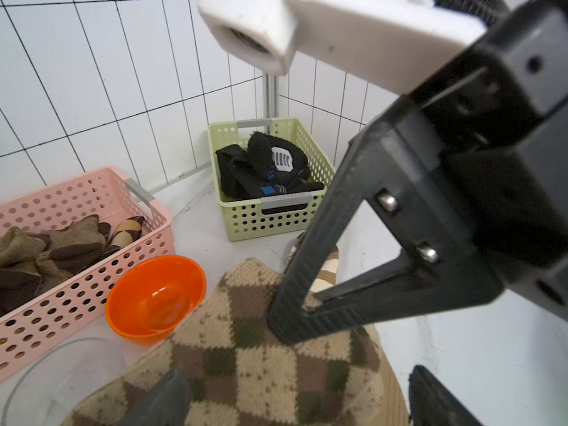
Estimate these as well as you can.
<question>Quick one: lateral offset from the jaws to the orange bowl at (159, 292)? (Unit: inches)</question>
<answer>left 6.7 in</answer>
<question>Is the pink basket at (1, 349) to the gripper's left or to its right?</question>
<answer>left</answer>
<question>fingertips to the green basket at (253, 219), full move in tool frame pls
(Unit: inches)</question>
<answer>left 2.2 in, down 4.7 in and forward 13.7 in</answer>
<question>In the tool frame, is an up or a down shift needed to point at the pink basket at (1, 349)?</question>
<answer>down</answer>
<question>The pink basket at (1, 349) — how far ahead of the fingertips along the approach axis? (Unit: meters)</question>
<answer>about 0.142 m</answer>
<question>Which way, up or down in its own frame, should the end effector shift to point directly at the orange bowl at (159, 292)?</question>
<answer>down</answer>
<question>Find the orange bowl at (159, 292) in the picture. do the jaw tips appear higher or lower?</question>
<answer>lower</answer>
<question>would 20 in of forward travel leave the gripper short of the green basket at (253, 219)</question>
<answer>no</answer>
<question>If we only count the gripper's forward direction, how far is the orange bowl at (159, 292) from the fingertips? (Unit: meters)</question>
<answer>about 0.228 m</answer>
